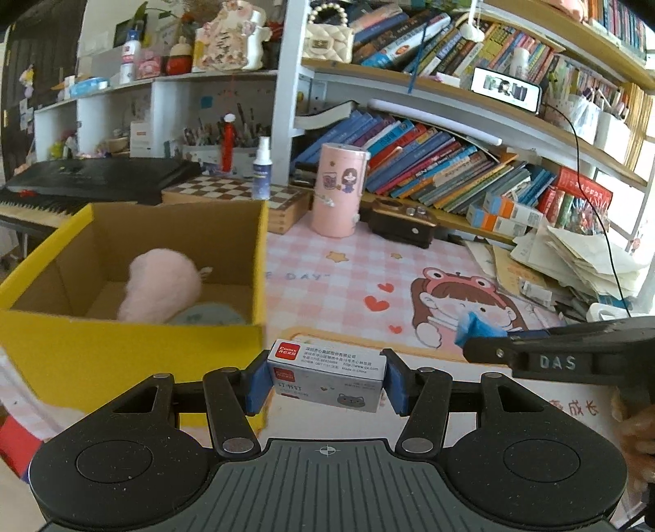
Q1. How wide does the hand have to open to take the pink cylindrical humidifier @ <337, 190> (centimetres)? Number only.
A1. 8.4

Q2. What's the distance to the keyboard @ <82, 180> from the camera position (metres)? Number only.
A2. 0.592

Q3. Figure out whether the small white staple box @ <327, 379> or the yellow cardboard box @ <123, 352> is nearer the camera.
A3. small white staple box

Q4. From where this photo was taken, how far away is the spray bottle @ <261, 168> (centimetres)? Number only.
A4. 49.5

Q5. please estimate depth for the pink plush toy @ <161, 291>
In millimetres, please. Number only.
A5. 253

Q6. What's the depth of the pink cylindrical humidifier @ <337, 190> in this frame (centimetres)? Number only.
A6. 50.1

